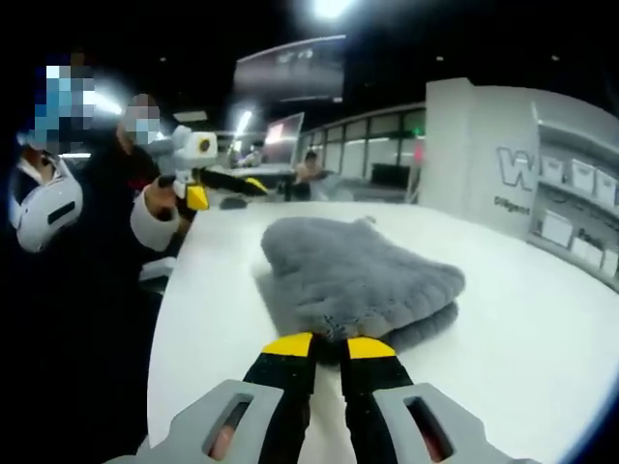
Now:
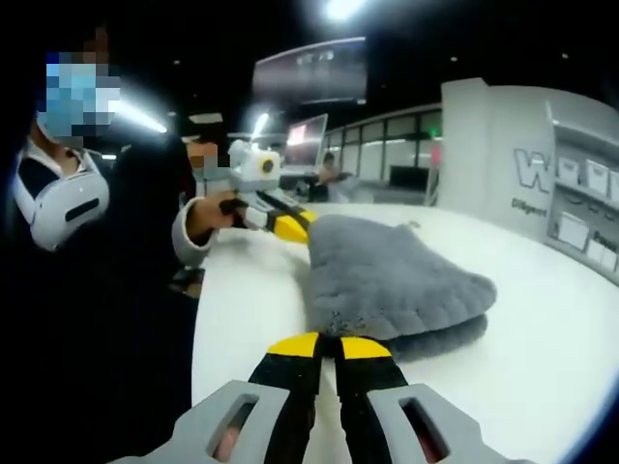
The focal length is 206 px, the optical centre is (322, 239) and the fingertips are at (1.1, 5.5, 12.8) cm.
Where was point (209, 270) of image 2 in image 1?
[175, 270]
